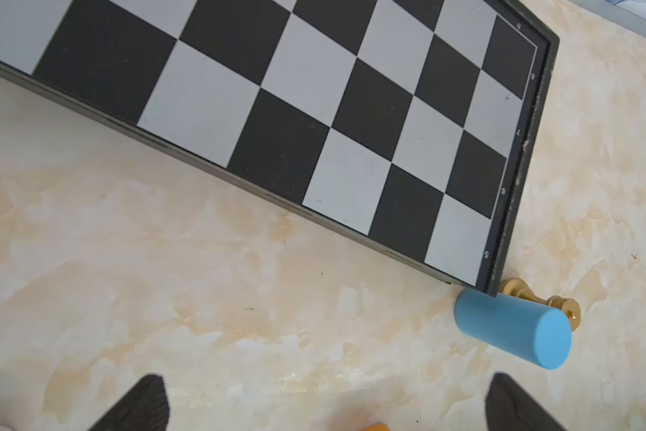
Query: Which direction and how far sideways to align the fingertips with the blue cylinder? Answer in cm. Just the number. Positive means left.
Result: -10.0
Query: What advance is still needed to bring the fingertips level with the blue cylinder? Answer in cm. Just the number.
Result: 8.8
